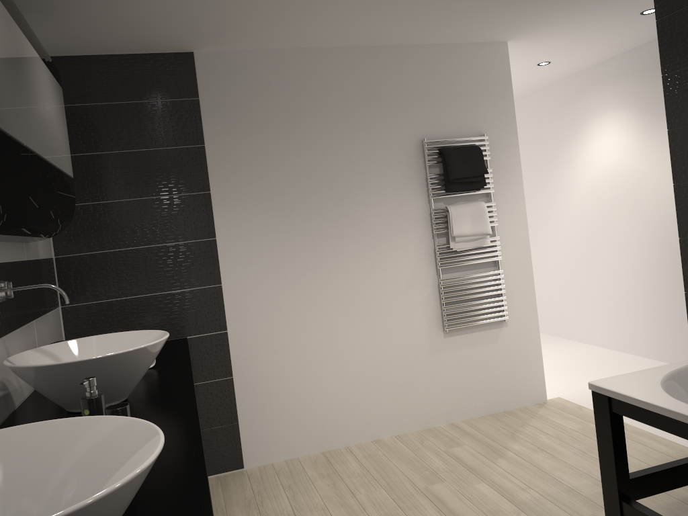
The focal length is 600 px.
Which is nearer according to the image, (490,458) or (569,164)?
(490,458)

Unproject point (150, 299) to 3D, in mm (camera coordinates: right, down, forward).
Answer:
(-1121, 357, 3455)

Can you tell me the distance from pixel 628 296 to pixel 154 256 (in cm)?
393

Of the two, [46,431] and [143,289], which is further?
[143,289]

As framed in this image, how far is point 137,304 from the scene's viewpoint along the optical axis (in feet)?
11.3

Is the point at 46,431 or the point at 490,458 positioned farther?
the point at 490,458

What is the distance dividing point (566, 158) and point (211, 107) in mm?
3597

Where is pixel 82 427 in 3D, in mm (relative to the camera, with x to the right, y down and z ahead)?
(-528, 383, 1206)

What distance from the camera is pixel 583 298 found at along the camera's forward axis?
224 inches

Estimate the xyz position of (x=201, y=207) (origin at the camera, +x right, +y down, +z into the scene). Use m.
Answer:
(-0.85, -0.19, 3.54)

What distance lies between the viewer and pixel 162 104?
3.49m

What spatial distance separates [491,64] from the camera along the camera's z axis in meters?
4.09

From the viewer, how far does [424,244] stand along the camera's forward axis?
3937 mm

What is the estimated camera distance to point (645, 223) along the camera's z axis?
4833mm

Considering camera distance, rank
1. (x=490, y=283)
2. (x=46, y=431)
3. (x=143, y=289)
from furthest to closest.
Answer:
(x=490, y=283)
(x=143, y=289)
(x=46, y=431)

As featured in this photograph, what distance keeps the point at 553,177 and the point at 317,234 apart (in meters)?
3.17

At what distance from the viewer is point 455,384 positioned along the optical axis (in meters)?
3.99

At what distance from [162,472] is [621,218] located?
465 centimetres

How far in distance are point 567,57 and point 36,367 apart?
4.42 metres

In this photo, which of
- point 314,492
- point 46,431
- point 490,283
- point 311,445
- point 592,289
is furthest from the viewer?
point 592,289

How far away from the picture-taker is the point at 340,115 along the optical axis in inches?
149

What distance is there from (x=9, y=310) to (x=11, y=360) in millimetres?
295

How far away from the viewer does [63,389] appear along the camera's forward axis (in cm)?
198
